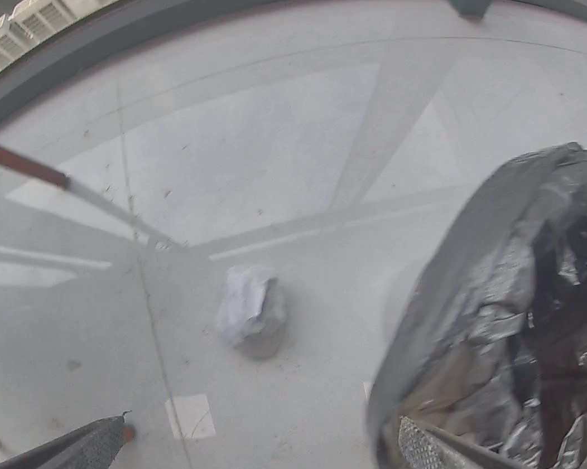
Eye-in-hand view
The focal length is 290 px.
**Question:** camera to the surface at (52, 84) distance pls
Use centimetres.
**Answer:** About 41.6 cm

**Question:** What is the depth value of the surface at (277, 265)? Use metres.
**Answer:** About 0.370 m

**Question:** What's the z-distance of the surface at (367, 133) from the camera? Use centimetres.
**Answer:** About 40.9 cm

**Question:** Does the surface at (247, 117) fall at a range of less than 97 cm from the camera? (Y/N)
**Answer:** Y

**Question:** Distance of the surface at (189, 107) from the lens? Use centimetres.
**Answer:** About 41.8 cm

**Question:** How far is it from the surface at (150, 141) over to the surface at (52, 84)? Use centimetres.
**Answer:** About 27.9 cm

